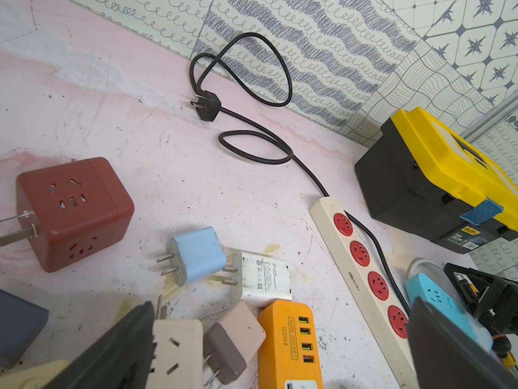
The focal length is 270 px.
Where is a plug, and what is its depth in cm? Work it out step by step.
Position in the image: (207, 103)
Edges: (198, 92), (215, 117)
Apparent size = √((215 - 198)² + (117 - 92)²) = 30 px
Real size ≈ 4.3 cm
Distance from the camera = focal length × real size / apparent size = 270 × 4.3 / 30 = 38.7 cm
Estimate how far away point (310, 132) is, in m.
0.61
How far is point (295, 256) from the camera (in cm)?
35.6
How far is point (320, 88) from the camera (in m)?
0.63
